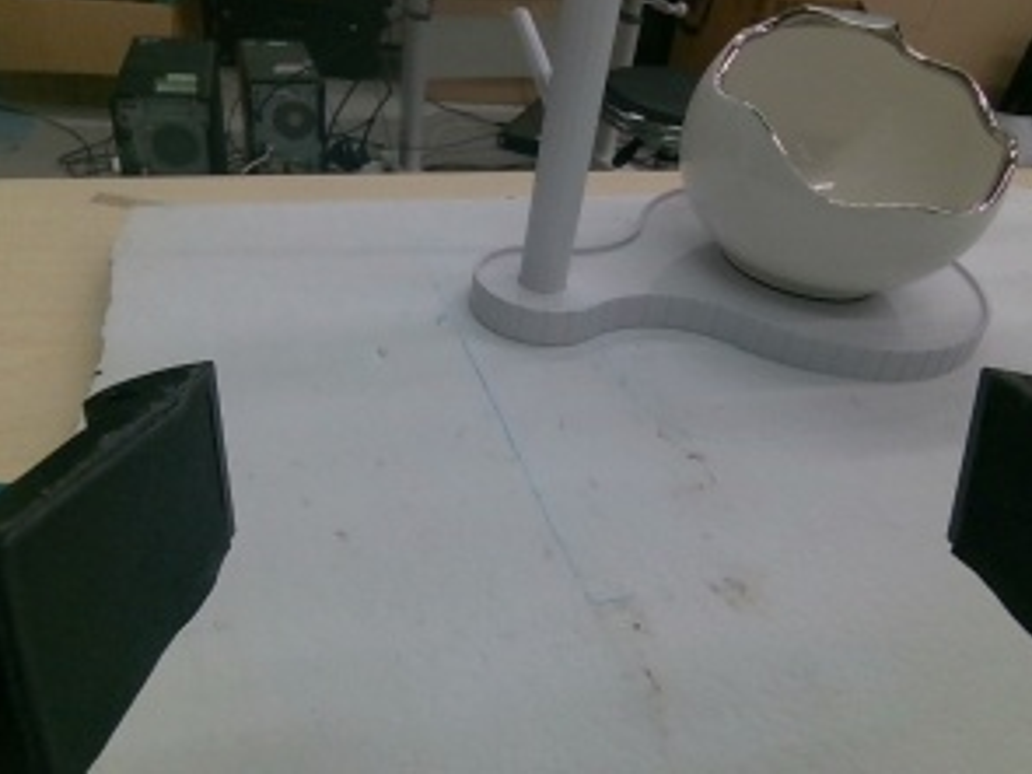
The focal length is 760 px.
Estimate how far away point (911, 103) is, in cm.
34.9
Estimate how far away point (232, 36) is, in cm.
248.7
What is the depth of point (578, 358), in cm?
30.3
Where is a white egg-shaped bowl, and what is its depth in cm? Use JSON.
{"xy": [844, 148], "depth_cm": 36.8}
